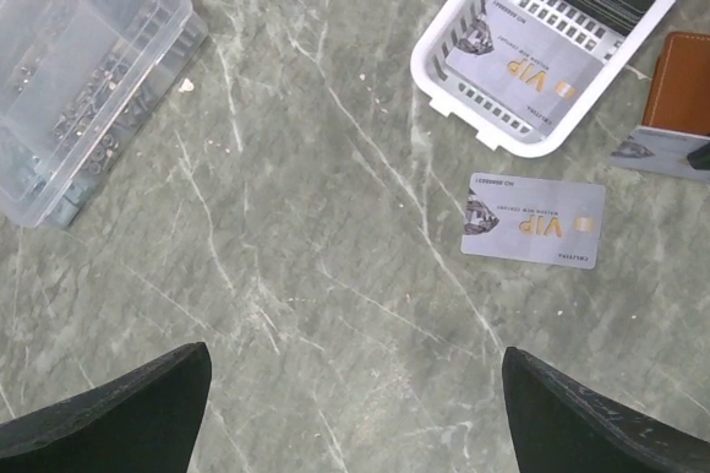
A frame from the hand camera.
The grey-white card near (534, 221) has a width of 5.4 cm.
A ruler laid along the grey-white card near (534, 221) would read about 8.4 cm.
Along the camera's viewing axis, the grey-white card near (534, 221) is 34.3 cm out.
